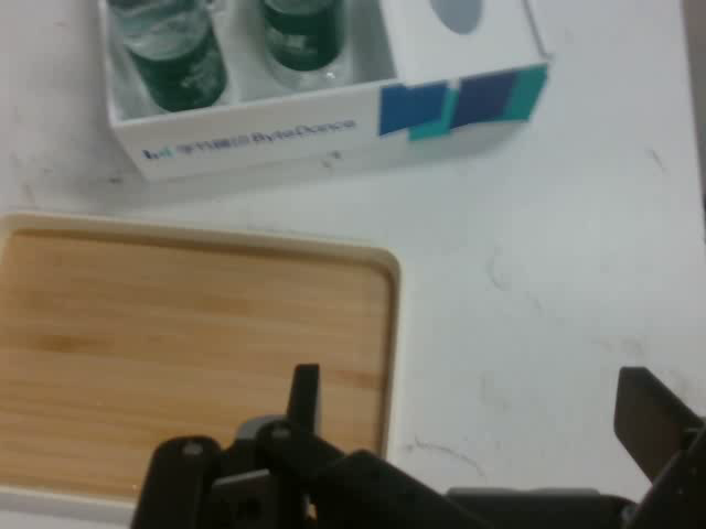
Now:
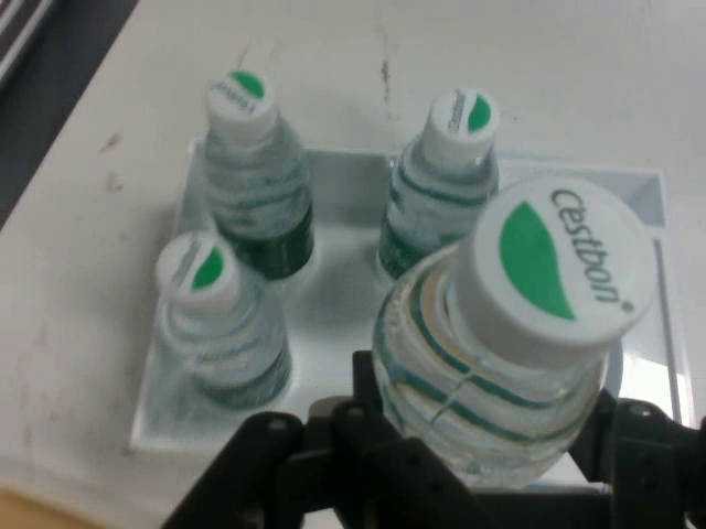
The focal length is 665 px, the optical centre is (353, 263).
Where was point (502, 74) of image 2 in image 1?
out of view
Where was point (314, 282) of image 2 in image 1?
[234, 29]
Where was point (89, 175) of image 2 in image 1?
out of view
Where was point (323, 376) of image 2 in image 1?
[259, 93]
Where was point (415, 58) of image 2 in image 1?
out of view
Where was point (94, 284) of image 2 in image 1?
[49, 69]
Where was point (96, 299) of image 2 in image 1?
[54, 79]
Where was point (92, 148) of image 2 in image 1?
out of view
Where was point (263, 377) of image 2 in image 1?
[200, 51]
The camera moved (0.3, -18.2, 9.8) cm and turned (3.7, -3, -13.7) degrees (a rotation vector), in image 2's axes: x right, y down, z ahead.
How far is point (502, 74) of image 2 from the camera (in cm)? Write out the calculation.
In image 1: out of view, so can't triangulate
Depth ≈ 52.9 cm
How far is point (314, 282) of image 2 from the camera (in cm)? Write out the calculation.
In image 1: (234, 29)
Lens distortion: small
Corrected for the turn = (234, 29) rotated by (-3.7, 3, 13.7) degrees = (323, 60)
Parallax in y = 60 − 282 = -222 px
Pixels from centre = 60 − 263 = -203 px
Depth = (focal length × move down − pixels from centre × move ahead) / parallax = (665 × (-18.2) − (-203) × 9.8) / (-222) = (-12103 − (-1989.4)) / (-222) = -10113.6 / (-222) = 45.6 cm
